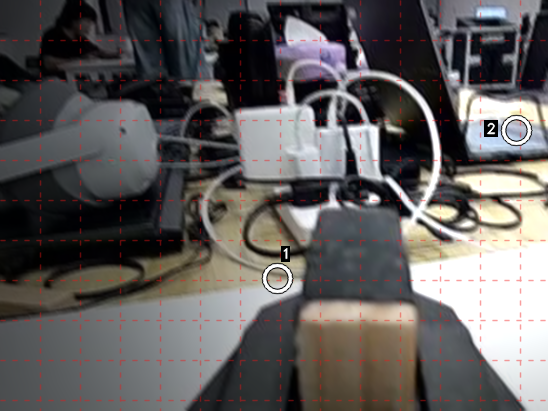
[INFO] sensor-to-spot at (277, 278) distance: 15.6 in
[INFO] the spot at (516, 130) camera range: 33.5 in
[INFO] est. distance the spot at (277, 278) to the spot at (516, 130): 24.9 in
